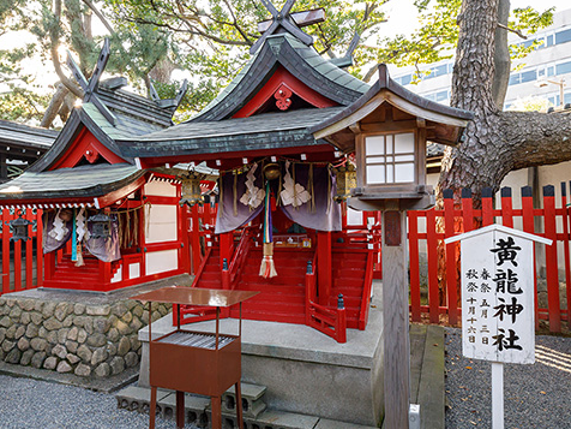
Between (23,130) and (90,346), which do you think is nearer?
(90,346)

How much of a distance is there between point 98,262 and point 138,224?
41.2 inches

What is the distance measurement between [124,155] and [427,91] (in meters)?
41.8

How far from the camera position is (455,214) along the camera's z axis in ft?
26.3

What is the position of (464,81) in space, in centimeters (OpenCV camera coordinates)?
(392, -294, 930)

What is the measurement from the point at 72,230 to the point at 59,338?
1.92m

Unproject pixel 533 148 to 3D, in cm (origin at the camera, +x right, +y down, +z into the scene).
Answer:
(527, -142, 918)

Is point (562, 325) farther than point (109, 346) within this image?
Yes

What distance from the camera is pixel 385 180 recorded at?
3.65 meters

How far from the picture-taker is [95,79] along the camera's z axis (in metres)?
8.05

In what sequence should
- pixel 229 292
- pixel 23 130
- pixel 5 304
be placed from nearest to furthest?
pixel 229 292, pixel 5 304, pixel 23 130

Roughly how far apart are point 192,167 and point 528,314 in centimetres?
504

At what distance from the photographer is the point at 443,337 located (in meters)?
7.28

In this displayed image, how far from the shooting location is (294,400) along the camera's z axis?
4806 millimetres

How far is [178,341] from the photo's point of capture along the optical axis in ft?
13.8

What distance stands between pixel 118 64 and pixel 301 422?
1382 cm

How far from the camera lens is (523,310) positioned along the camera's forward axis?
3.77 metres

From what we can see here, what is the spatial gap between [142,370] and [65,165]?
506cm

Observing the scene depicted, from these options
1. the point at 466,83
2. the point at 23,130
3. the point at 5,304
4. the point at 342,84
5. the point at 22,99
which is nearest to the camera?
the point at 342,84

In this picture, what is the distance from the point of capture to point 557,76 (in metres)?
34.1

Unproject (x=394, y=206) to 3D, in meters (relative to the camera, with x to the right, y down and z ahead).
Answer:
(0.94, -0.08, 3.66)

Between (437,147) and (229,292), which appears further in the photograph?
(437,147)

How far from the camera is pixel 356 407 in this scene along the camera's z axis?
14.9 ft
